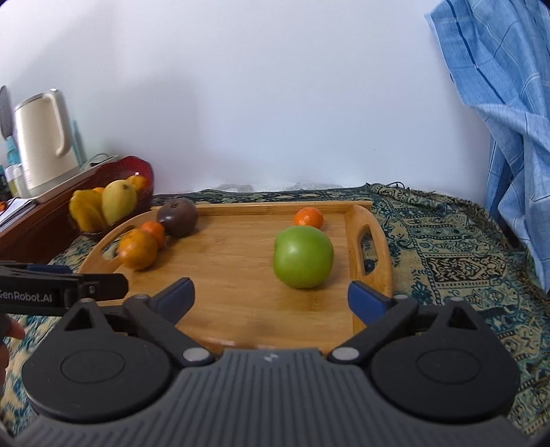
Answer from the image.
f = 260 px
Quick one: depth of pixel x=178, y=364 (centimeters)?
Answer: 5.4 centimeters
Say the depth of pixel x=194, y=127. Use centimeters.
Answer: 58.2 centimeters
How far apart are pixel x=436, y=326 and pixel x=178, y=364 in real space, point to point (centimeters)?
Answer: 7.5 centimeters
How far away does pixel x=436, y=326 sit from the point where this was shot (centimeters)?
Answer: 6.2 centimeters
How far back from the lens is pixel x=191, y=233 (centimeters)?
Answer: 36.9 centimeters
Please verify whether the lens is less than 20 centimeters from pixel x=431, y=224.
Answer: No
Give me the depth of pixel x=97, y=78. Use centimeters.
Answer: 55.8 centimeters
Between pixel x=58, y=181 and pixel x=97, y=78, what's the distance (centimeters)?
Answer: 35.9 centimeters
